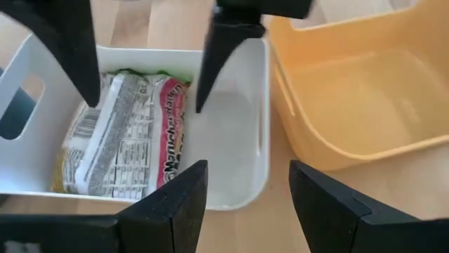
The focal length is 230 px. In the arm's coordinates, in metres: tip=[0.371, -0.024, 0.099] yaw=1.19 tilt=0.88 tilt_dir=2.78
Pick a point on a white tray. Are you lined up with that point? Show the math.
White tray: pixel (226, 131)
Spot straight below the gripper: (241, 210)
Offset right in the image ≈ -0.012 m
Offset up in the image ≈ 0.076 m
Image right, in the arm's axes = (cos(yaw), sin(yaw)) = (cos(1.19), sin(1.19)) = (0.372, 0.928)
Image up, in the arm's axes = (-sin(yaw), cos(yaw)) = (-0.928, 0.372)
Move = offset right · image right + offset up · image up = -0.012 · (0.372, 0.928) + 0.076 · (-0.928, 0.372) = (-0.075, 0.017) m
Target = tip + move = (0.371, -0.024) + (-0.075, 0.017) = (0.296, -0.007) m
Length of the move = √((-0.075)² + 0.017²) = 0.077 m
Lined up (within 0.02 m)? 0.077 ≥ 0.02, so no
